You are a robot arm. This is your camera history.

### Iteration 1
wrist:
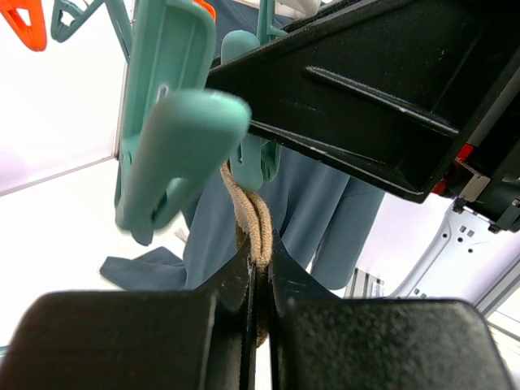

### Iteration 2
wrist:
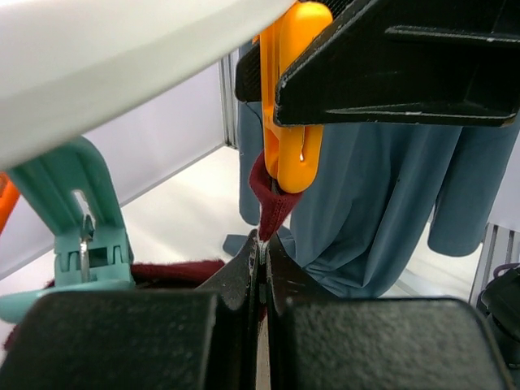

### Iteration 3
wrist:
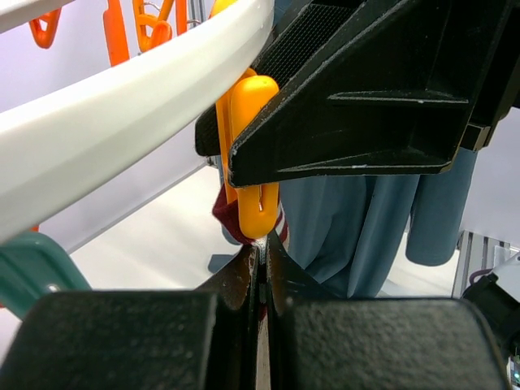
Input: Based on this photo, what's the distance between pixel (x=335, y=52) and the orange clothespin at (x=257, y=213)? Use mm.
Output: 57
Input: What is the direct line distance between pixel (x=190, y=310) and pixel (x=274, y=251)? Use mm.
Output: 82
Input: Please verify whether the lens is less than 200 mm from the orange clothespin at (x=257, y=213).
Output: yes
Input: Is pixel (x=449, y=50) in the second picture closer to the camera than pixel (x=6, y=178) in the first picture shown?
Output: yes
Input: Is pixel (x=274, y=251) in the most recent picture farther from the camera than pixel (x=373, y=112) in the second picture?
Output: yes
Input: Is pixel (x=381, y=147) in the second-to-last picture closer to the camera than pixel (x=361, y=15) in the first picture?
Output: no
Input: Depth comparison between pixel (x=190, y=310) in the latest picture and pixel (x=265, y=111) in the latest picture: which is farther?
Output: pixel (x=265, y=111) in the latest picture
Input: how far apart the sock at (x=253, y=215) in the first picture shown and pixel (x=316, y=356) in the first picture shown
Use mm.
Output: 92
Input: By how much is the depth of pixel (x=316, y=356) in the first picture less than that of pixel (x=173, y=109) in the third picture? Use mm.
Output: 33
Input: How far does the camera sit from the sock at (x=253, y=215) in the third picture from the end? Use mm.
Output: 121
